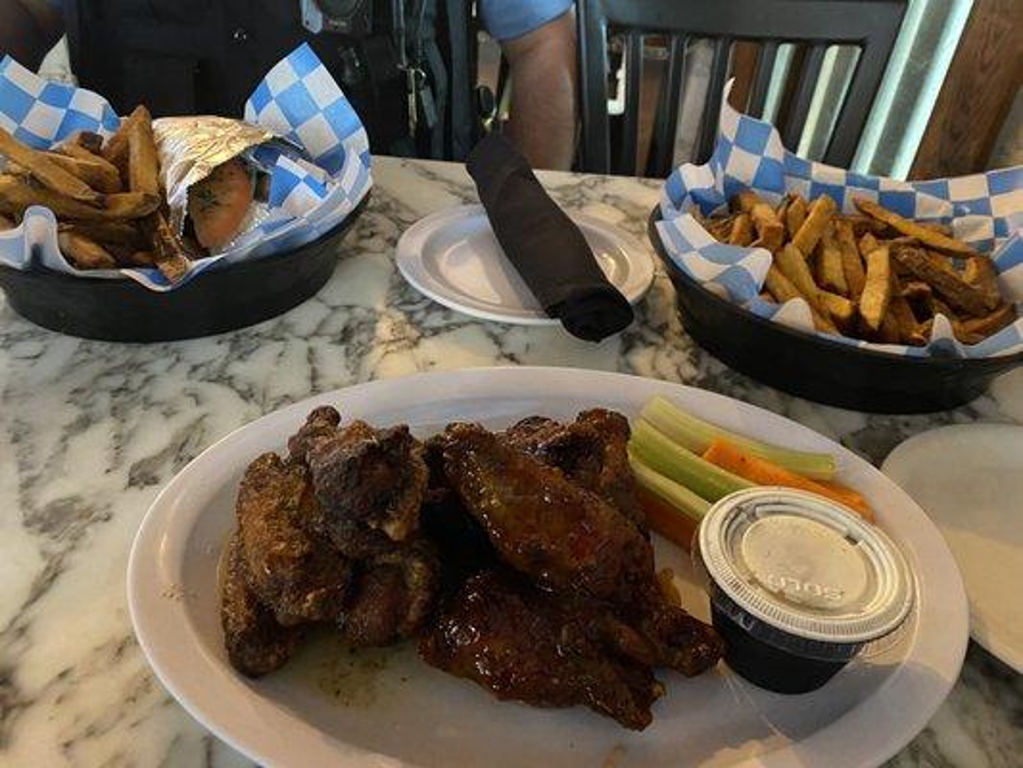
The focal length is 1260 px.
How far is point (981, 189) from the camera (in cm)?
66.6
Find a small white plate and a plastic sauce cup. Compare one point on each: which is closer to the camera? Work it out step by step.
Small white plate: at (492, 277), depth ≈ 67.9 cm
Plastic sauce cup: at (799, 586), depth ≈ 43.9 cm
Comparison: 43.9 < 67.9
Closer to the camera: plastic sauce cup
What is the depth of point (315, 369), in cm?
60.4
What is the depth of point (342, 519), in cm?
44.5
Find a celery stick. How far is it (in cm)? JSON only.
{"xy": [709, 432], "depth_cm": 54.4}
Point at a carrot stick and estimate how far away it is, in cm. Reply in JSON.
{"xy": [780, 477], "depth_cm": 52.1}
